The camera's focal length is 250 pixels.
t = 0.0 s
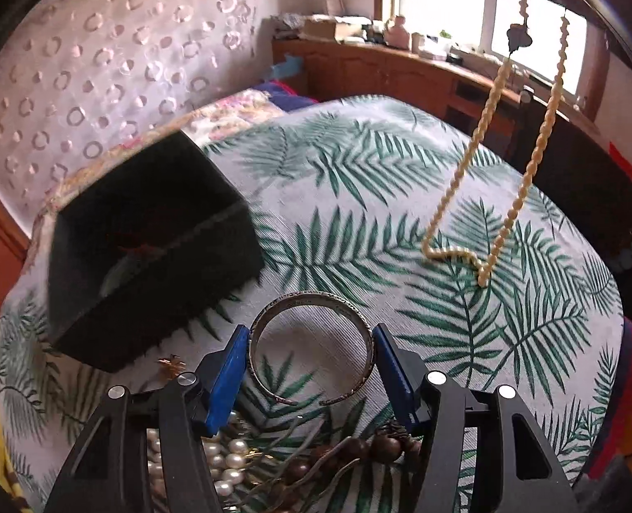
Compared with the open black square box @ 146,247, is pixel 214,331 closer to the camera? yes
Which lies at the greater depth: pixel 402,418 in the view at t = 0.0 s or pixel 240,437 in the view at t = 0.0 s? pixel 240,437 in the view at t = 0.0 s
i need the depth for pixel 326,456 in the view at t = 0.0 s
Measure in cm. 8.3 centimetres
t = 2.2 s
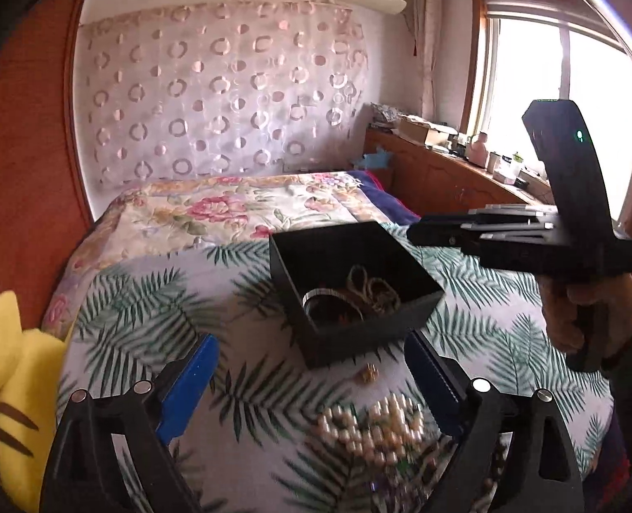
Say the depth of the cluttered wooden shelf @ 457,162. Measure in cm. 131.9 centimetres
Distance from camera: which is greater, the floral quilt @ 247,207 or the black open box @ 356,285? the floral quilt
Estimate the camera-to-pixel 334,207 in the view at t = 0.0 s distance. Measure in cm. 18.5 centimetres
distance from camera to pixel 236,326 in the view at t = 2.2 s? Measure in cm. 22.3 centimetres
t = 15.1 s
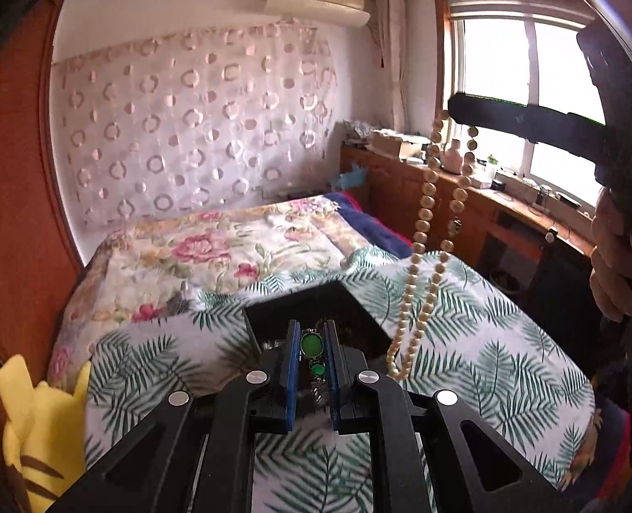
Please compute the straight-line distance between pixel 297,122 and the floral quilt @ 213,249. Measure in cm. 141.4 centimetres
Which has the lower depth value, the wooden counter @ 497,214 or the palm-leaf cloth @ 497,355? the palm-leaf cloth
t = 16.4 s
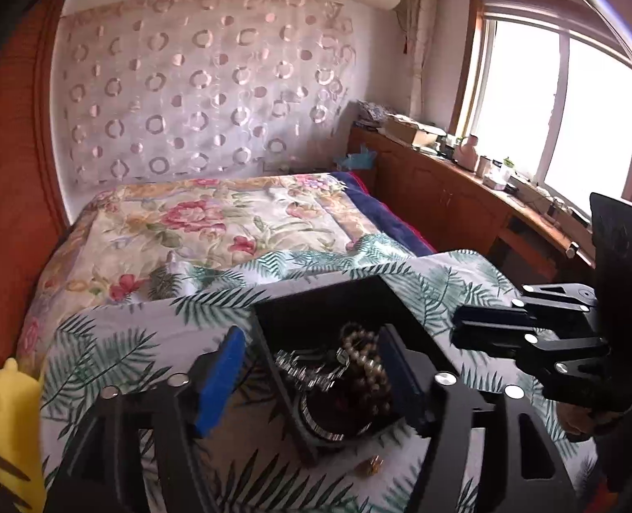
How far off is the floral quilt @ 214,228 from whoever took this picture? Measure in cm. 86.1 centimetres
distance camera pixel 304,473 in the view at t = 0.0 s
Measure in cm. 8.0 centimetres
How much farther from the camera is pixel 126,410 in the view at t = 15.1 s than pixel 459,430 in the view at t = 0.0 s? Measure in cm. 14.2 centimetres
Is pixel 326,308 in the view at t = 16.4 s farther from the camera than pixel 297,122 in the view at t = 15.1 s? no
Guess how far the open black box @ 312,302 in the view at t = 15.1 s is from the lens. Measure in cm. 31.5 centimetres
